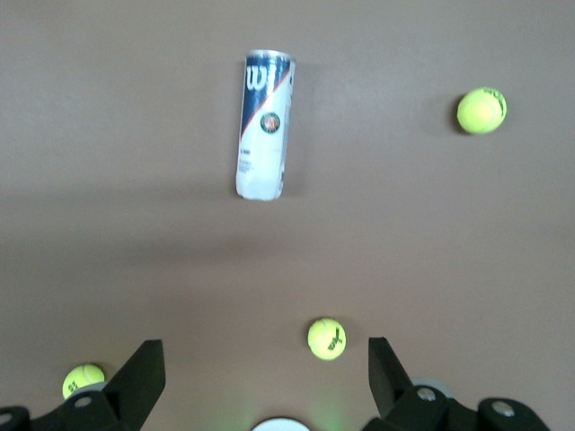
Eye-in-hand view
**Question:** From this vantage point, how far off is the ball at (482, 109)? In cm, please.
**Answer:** about 50.1 cm

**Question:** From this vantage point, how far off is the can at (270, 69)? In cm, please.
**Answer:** about 48.3 cm

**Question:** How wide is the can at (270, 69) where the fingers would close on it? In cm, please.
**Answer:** about 6.9 cm

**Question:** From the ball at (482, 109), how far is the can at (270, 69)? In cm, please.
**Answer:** about 31.0 cm

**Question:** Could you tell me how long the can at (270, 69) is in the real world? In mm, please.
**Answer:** about 212 mm

